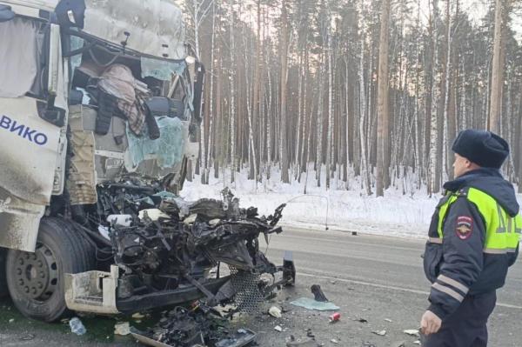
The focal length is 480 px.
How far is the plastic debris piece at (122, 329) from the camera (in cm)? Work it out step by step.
Endpoints: (114, 328), (130, 328)
Real size: about 15.2 cm
Apparent size = 130 - 114 = 16 px
Distance from the camera = focal length * real size / apparent size = 480 * 15.2 / 16 = 456.0 cm
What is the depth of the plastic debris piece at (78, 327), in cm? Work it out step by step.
Endpoints: (71, 318), (82, 335)
Real size: about 19.3 cm
Apparent size = sqrt((82 - 71)^2 + (335 - 318)^2) = 20 px
Distance from the camera = focal length * real size / apparent size = 480 * 19.3 / 20 = 463.2 cm
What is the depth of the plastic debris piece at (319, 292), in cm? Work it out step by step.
Endpoints: (312, 284), (322, 302)
Real size: about 24.4 cm
Apparent size = sqrt((322 - 312)^2 + (302 - 284)^2) = 21 px
Distance from the camera = focal length * real size / apparent size = 480 * 24.4 / 21 = 557.7 cm
